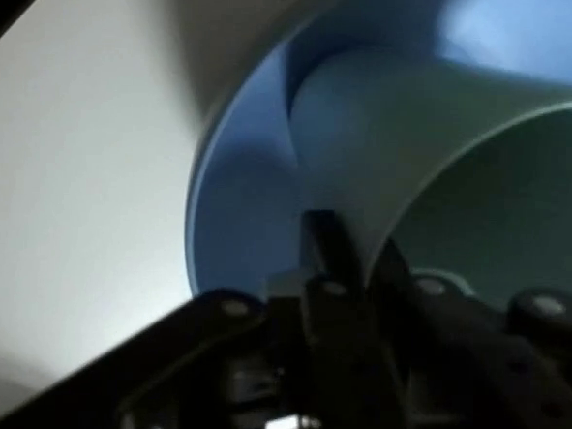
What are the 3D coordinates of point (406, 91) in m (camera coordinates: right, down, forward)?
(0.030, -0.031, 0.178)

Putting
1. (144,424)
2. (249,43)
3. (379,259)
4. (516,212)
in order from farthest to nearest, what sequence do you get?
(249,43)
(516,212)
(379,259)
(144,424)

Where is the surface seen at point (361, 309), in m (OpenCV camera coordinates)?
(0.013, 0.016, 0.125)

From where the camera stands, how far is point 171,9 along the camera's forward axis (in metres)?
0.238

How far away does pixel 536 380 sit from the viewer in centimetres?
10.0

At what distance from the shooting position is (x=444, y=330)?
0.114 metres

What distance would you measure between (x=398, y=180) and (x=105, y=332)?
0.187 metres

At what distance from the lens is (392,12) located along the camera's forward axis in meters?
0.234

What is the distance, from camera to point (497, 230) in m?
0.221

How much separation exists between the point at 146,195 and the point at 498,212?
0.418 feet

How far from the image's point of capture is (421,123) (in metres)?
0.159

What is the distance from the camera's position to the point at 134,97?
0.251m

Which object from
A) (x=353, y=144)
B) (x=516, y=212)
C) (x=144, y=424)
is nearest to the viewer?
(x=144, y=424)

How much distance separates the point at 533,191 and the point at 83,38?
0.152m

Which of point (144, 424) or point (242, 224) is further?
point (242, 224)

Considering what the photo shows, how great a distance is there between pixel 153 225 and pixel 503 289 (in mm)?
133

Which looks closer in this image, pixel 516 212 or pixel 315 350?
pixel 315 350

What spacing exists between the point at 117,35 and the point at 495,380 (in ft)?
0.604

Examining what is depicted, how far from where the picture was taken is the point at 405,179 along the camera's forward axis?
0.147 meters

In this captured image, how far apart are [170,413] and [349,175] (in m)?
0.082

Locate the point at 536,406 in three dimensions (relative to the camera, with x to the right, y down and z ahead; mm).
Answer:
(31, 24, 95)

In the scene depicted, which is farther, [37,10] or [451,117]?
[37,10]

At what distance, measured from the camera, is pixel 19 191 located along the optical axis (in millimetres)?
259
